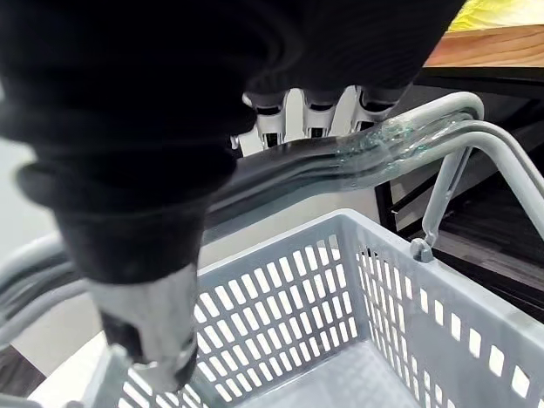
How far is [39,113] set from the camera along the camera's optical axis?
4.5 cm

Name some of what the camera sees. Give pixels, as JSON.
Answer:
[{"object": "wooden shelf", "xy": [492, 45]}]

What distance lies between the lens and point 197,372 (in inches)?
10.93

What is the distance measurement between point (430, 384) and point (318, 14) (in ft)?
0.907

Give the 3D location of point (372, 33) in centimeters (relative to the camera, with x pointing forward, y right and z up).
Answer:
(6.4, 2.3, 4.0)

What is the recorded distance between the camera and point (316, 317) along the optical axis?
313 mm

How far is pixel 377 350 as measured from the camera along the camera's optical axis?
12.13 inches

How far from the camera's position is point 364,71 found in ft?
0.245

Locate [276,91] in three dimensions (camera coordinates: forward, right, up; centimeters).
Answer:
(8.1, 0.1, 3.4)

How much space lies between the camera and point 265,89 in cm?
8.0

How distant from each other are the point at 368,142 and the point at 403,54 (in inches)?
1.45

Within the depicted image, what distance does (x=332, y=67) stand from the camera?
0.235ft

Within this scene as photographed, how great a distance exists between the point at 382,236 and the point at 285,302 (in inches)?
6.53

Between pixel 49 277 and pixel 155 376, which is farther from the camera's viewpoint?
pixel 155 376

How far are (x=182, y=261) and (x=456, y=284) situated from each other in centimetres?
17.1

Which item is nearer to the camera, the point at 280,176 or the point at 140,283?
the point at 140,283

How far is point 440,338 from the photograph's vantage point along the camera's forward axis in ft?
0.613

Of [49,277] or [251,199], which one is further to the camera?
[251,199]
